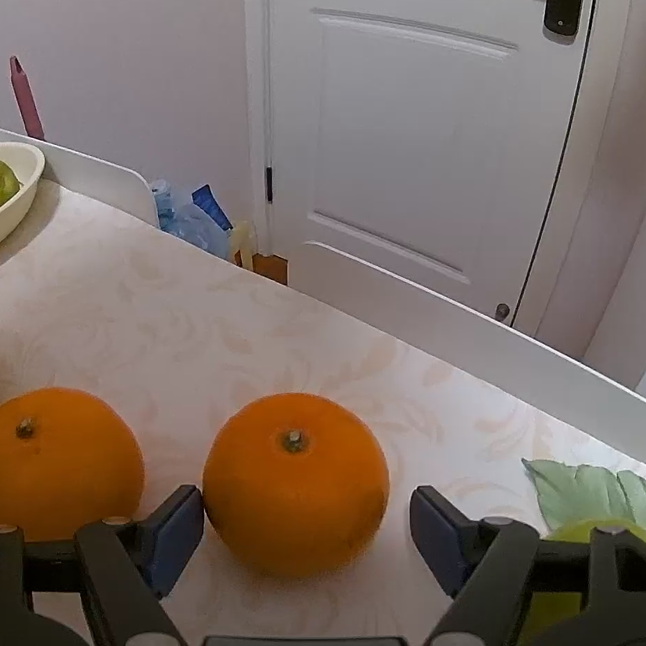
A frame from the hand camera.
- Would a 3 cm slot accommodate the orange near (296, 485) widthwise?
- No.
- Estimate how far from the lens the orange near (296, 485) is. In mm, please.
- Approximately 136 mm.
